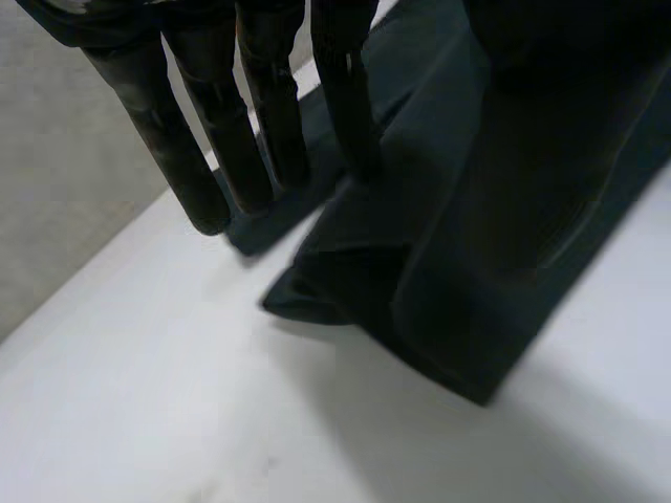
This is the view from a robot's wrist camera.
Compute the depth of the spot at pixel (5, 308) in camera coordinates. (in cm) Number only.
62.3
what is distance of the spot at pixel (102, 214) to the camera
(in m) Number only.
0.656
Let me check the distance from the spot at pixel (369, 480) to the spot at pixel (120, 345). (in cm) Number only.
30.3
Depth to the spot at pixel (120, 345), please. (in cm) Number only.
38.3
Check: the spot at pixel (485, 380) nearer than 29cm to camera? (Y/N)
Y
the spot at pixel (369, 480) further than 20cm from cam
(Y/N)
N
